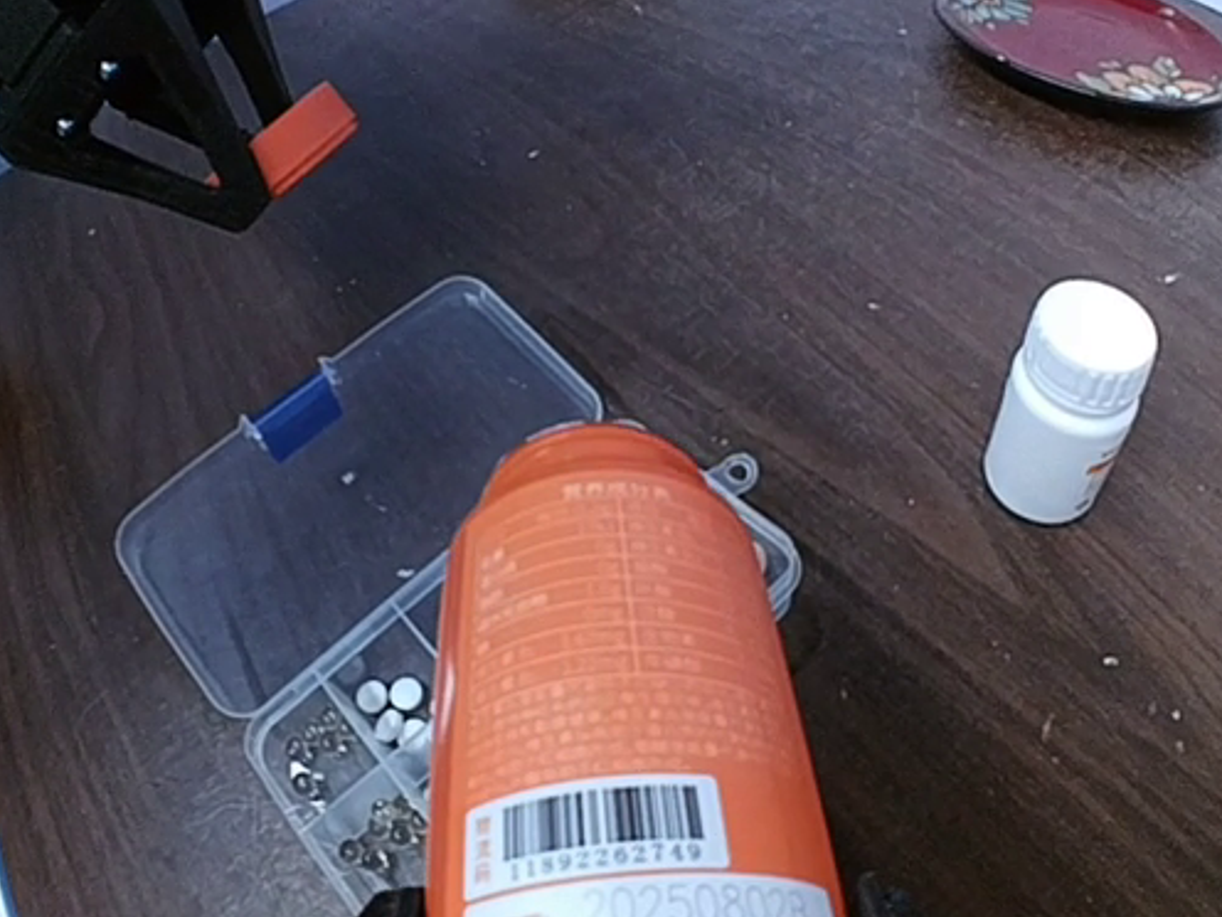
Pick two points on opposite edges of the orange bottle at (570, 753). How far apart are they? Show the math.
Real size ~ 4.6 cm
Edges: (432, 753), (809, 753)
Size in pixels = 809 - 432 = 377 px
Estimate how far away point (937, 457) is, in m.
0.216
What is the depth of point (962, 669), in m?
0.182
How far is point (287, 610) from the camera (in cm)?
21.6
